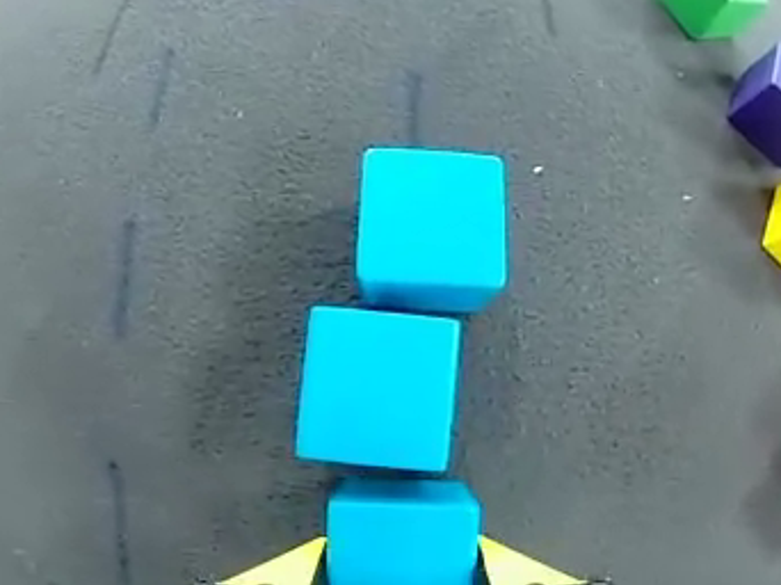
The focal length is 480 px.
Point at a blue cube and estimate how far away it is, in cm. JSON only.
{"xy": [430, 215], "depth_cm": 9.3}
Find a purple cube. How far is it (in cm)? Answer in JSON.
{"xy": [775, 110], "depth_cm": 10.7}
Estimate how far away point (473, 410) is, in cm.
12.0
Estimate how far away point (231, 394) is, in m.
0.119
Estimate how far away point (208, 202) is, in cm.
12.2
